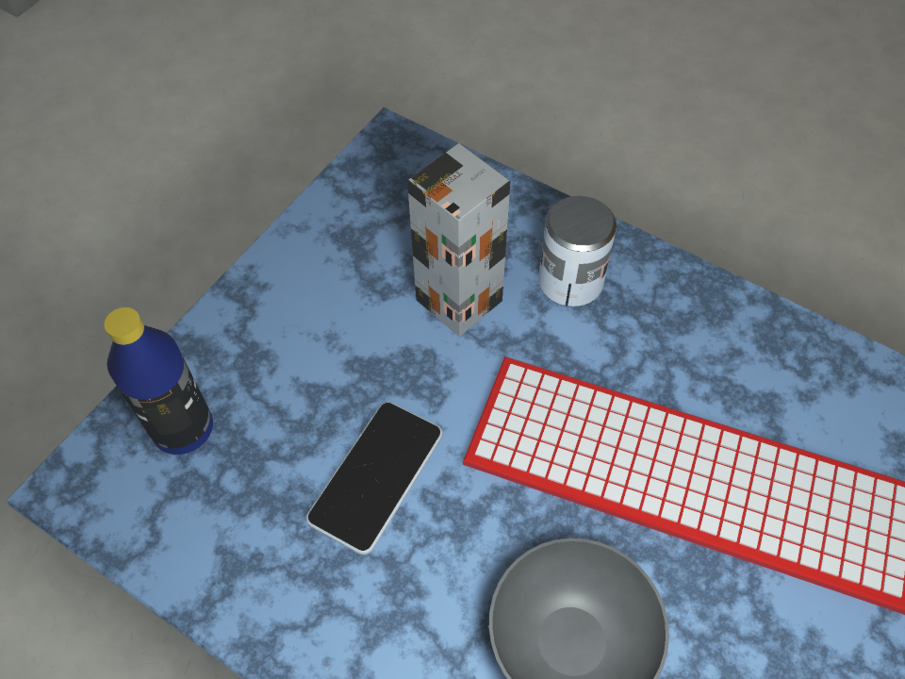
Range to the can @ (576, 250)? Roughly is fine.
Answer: It's about 95 centimeters away.
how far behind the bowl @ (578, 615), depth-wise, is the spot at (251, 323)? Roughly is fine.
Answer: It's 18 centimeters farther away.
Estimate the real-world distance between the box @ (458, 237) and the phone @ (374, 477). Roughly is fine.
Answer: Best guess: 25 centimeters.
